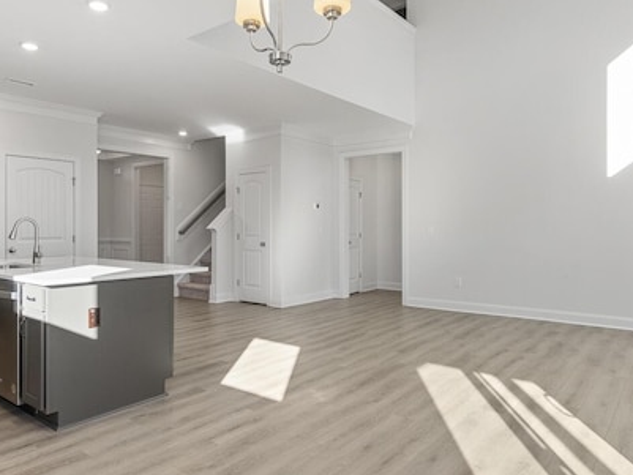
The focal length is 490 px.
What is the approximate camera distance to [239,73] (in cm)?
471

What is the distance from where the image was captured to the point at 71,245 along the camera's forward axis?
597 centimetres

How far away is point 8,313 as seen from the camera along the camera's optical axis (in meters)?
2.97

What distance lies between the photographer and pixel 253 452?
2.59 meters

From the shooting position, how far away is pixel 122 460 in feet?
8.04

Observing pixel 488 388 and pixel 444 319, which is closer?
pixel 488 388

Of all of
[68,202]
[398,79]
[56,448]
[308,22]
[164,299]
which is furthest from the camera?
[398,79]

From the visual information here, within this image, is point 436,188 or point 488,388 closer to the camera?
point 488,388

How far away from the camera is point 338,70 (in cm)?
554

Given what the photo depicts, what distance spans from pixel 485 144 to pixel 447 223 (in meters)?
1.19

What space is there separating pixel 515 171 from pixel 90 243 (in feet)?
18.5

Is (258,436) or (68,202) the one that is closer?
(258,436)

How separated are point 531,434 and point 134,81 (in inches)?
180

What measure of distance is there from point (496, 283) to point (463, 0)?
3956 millimetres

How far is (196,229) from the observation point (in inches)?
346

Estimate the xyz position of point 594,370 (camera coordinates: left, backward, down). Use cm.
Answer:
(-229, -431, 110)

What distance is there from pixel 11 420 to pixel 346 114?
16.4ft

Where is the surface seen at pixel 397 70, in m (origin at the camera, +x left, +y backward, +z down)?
(-1.10, -6.95, -2.33)

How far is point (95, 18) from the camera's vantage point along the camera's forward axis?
3438 millimetres

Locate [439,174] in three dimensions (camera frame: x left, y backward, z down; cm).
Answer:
(-176, -730, -92)

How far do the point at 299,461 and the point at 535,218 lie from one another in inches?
205

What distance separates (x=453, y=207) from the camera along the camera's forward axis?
284 inches

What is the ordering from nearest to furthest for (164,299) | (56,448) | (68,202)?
(56,448) → (164,299) → (68,202)
